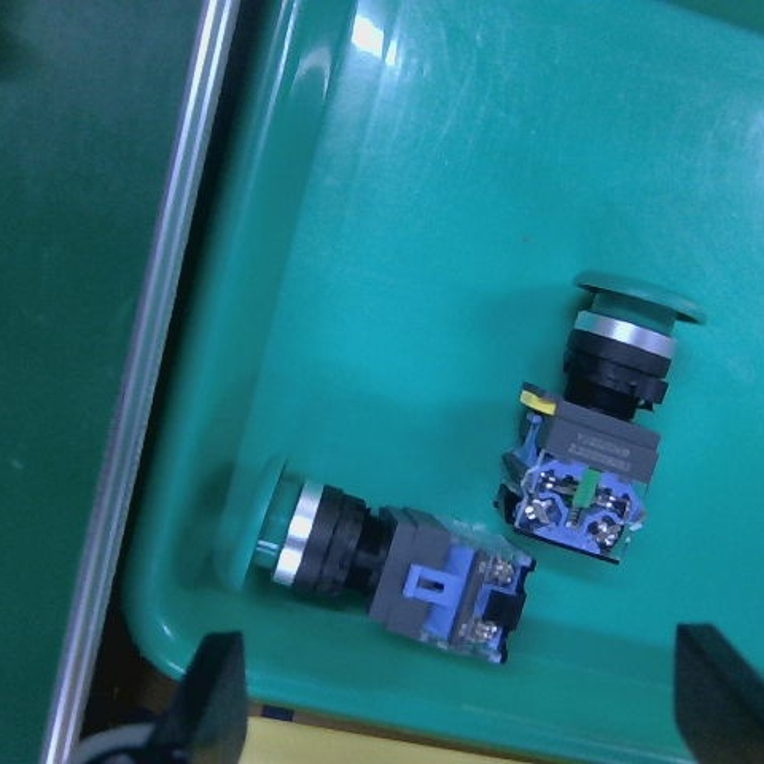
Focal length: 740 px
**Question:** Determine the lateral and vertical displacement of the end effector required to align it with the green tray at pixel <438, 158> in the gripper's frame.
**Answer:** left: 0.001 m, up: 0.118 m

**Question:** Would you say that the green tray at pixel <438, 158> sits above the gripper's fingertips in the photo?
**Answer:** yes

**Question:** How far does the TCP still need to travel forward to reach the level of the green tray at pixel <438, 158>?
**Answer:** 0.079 m

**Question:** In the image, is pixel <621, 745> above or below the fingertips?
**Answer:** below

